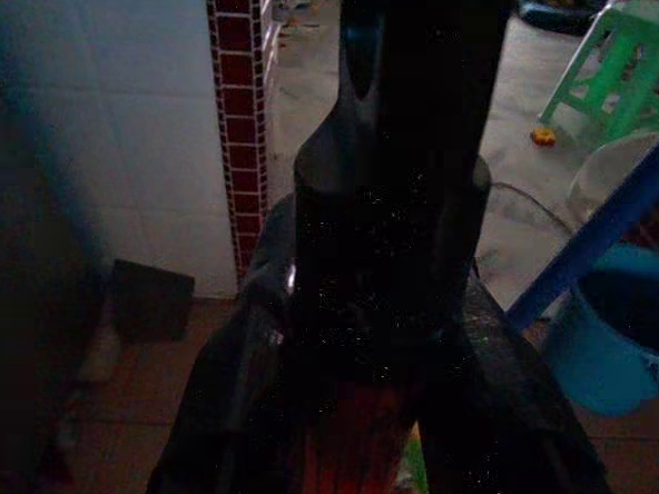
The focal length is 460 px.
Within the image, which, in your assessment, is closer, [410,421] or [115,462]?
[410,421]

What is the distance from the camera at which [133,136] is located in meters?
0.703

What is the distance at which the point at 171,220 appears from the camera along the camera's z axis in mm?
824

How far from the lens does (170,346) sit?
89.2 centimetres

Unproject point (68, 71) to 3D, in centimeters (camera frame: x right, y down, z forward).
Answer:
(-37.3, -25.1, 63.3)

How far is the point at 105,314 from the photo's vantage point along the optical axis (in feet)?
2.824

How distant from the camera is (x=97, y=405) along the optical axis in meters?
0.810

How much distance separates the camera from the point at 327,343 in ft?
0.212

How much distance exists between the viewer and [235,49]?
599mm

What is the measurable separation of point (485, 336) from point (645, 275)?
3.272 ft

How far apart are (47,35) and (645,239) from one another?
120.4cm

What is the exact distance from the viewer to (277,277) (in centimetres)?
7.1

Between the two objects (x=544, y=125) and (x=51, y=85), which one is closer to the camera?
(x=51, y=85)

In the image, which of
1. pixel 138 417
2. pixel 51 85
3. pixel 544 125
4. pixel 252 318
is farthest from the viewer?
pixel 544 125

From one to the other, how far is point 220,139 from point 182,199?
0.501ft

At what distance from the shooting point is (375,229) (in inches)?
2.22

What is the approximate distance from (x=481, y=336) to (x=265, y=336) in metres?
0.030

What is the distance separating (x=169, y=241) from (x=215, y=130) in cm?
27.6

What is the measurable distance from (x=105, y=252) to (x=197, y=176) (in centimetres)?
28.5

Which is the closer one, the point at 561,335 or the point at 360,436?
the point at 360,436

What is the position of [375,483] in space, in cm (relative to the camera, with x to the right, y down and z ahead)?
(0.9, 4.6, 9.0)

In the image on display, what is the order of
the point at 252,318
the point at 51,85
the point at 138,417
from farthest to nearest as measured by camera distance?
1. the point at 138,417
2. the point at 51,85
3. the point at 252,318

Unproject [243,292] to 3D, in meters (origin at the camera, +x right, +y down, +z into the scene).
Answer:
(-0.014, 0.007, 0.071)
